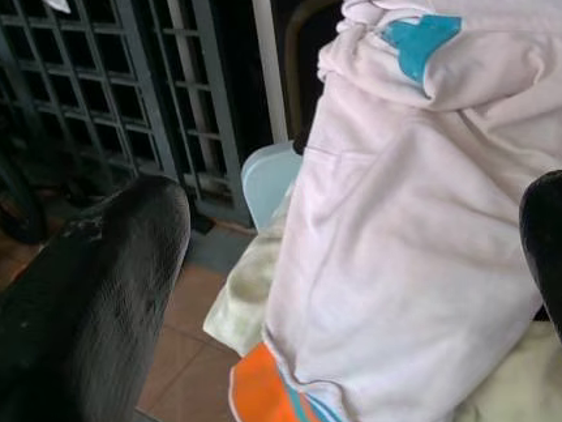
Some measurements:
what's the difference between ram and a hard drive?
ram holds data temporarily while the computer is running, while a hard drive keeps it even when the power's off.
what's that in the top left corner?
a dark metal grille or gate
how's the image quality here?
it's a bit soft and grainy, with the left side quite dark and the right side brighter.
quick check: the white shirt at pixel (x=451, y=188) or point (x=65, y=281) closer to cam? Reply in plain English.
Point (x=65, y=281), by the look of it.
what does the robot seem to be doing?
handling some clothes or cloth, maybe picking them up
